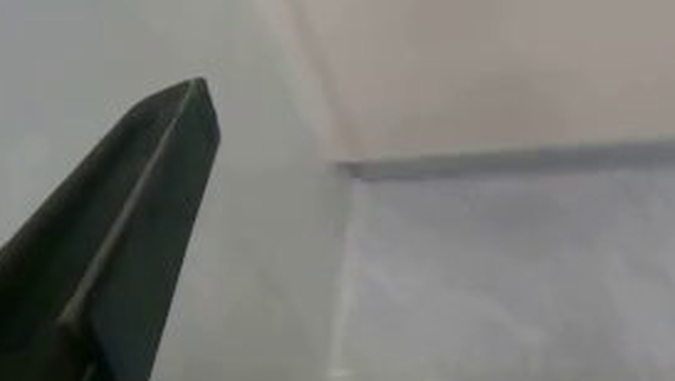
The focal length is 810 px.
- Estimate the distance from the camera to pixel x=451, y=189. Answer in cm. Number only.
= 99.6
- Checking: how far is pixel x=522, y=263 from pixel x=577, y=90? Answer in cm. Number only.
= 23.3
- How far into the scene is pixel x=577, y=90, counting from the camera? Answer in cm. Number only.
= 77.8
- From the camera's point of view, is pixel x=30, y=28 more than 100 centimeters away?
= no
- Please report the distance between the lens and pixel x=332, y=258. Answer in cm. Number only.
= 93.1
- How far is pixel x=332, y=258 from pixel x=194, y=38? Answer in cm. Number only.
= 35.9
